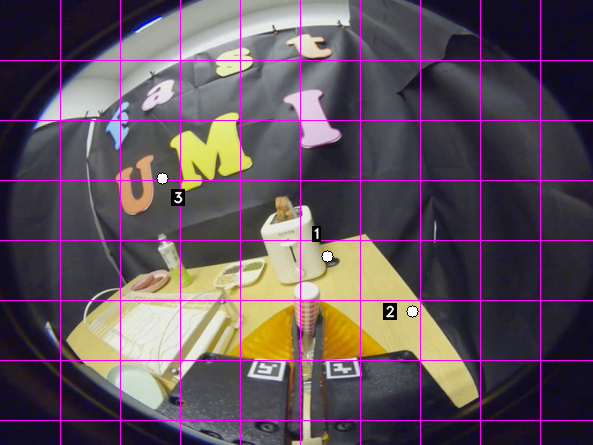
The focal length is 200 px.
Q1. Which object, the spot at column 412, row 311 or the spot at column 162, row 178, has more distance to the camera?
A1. the spot at column 162, row 178

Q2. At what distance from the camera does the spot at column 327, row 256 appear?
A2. 616 mm

